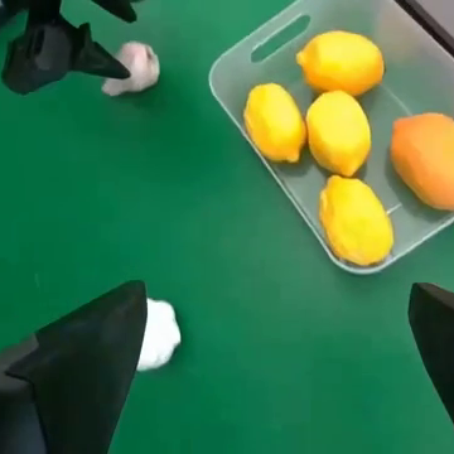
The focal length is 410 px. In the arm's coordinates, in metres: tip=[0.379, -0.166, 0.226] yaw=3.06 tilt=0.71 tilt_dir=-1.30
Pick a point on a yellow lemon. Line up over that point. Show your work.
Yellow lemon: at (273, 117)
Spot straight below the gripper: (339, 338)
Offset right in the image ≈ -0.036 m
Offset up in the image ≈ 0.164 m
Image right, in the arm's axes = (cos(yaw), sin(yaw)) = (cos(3.06), sin(3.06)) = (-0.997, 0.082)
Image up, in the arm's axes = (-sin(yaw), cos(yaw)) = (-0.082, -0.997)
Move = offset right × image right + offset up × image up = -0.036 × (-0.997, 0.082) + 0.164 × (-0.082, -0.997) = (0.022, -0.166) m
New position = tip + move = (0.379, -0.166) + (0.022, -0.166) = (0.401, -0.332) m
Length of the move = √(0.022² + (-0.166)²) = 0.167 m
Lined up to begin with (within 0.02 m)? 0.167 ≥ 0.02, so no
